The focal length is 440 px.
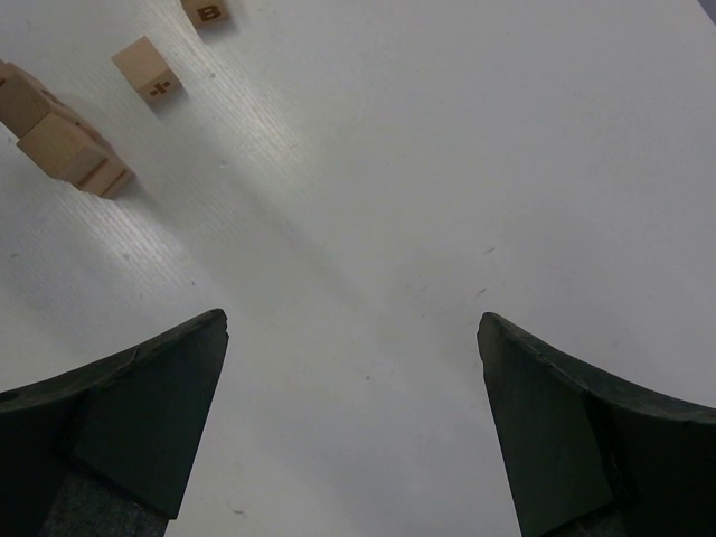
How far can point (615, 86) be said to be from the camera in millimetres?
389

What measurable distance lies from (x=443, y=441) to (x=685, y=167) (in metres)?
0.33

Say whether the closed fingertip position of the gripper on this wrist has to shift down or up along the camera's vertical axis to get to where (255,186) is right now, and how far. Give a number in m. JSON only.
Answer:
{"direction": "up", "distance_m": 0.083}

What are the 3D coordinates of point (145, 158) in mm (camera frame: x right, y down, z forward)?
(-176, -86, 347)

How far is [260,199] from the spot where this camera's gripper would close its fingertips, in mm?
235

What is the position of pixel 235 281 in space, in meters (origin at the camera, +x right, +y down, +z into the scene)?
(-0.107, 0.012, 0.358)

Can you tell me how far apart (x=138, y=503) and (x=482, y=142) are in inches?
14.00

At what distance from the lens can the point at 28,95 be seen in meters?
0.27

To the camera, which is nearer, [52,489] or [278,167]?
[52,489]

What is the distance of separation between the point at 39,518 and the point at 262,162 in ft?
1.03

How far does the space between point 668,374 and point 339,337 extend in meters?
0.31

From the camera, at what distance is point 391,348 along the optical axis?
14.72 inches

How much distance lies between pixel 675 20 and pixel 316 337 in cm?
42.7

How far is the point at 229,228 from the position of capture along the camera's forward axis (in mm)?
356

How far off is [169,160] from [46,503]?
1.058ft

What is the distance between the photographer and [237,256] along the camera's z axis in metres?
0.36

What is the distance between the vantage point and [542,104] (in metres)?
0.38

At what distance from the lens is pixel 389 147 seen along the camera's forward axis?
14.47 inches

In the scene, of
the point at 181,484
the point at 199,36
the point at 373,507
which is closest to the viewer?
the point at 181,484

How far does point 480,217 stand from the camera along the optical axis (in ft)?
1.24

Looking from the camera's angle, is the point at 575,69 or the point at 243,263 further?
the point at 575,69

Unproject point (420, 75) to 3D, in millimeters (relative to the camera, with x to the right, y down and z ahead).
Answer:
(44, -160, 368)

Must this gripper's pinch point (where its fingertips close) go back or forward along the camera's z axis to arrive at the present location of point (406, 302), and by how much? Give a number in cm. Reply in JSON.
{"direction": "forward", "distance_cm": 22.5}

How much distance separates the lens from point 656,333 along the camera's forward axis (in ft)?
1.32

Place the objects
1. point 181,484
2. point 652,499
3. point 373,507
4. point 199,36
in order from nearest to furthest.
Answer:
point 652,499 → point 181,484 → point 199,36 → point 373,507

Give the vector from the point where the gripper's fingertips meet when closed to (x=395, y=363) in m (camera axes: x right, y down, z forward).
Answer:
(0.029, 0.064, 0.226)

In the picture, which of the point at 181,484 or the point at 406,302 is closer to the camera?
the point at 181,484
